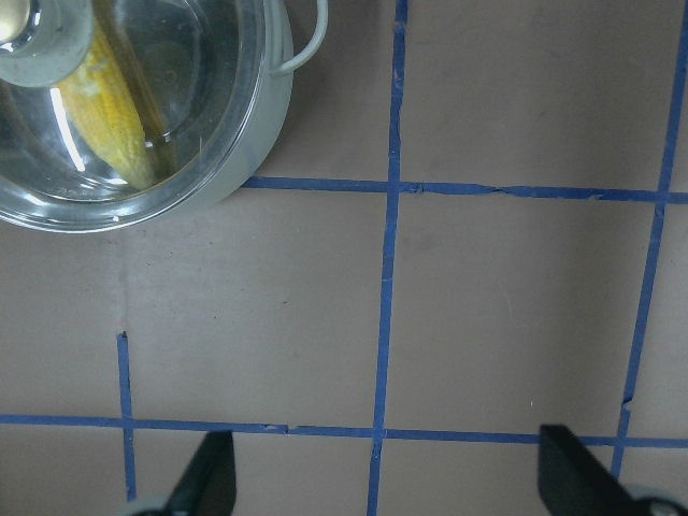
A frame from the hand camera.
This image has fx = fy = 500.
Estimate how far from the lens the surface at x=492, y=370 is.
47.1 centimeters, roughly.
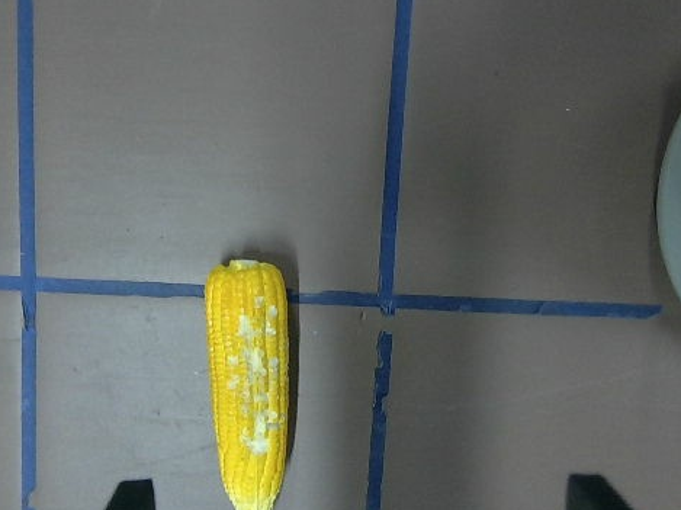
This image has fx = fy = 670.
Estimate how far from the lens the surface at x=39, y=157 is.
42.5 centimeters, roughly.
